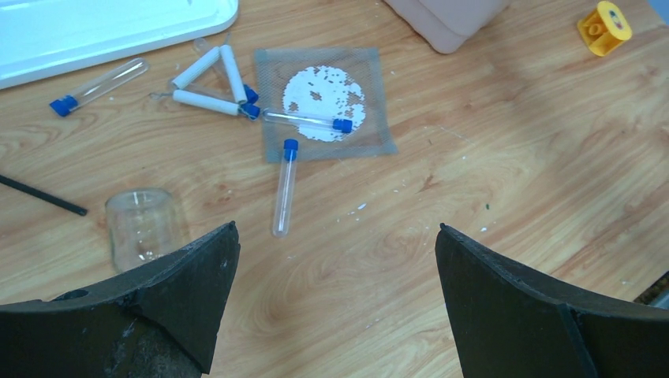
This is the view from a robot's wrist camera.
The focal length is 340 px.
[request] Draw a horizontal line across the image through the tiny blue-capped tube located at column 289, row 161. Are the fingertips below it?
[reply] yes
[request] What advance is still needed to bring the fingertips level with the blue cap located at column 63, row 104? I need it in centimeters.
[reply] about 15.0 centimeters
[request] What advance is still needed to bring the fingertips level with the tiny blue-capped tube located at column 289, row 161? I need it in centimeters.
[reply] about 12.8 centimeters
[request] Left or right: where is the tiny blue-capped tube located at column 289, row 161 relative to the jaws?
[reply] left
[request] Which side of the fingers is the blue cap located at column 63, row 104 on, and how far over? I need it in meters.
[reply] 0.228 meters left
